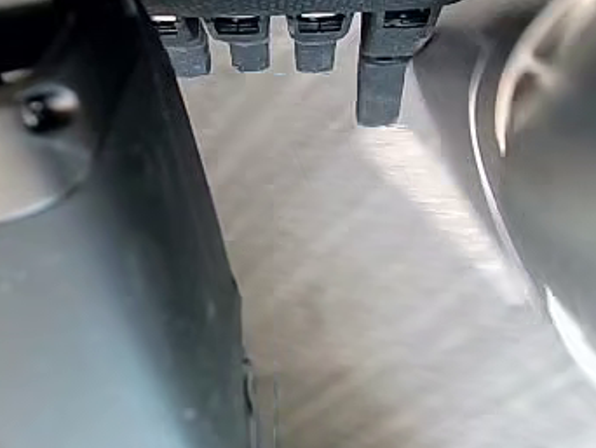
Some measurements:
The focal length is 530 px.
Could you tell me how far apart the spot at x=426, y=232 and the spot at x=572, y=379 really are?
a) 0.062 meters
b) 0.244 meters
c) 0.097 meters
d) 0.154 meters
b)
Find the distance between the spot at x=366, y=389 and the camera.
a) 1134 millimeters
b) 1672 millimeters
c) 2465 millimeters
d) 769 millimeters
d)
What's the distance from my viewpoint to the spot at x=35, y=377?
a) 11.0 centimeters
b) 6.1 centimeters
b)
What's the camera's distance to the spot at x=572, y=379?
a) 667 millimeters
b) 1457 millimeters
a)
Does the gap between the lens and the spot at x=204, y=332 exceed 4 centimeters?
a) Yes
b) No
a)
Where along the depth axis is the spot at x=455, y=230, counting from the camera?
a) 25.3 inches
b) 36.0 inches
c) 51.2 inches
a)
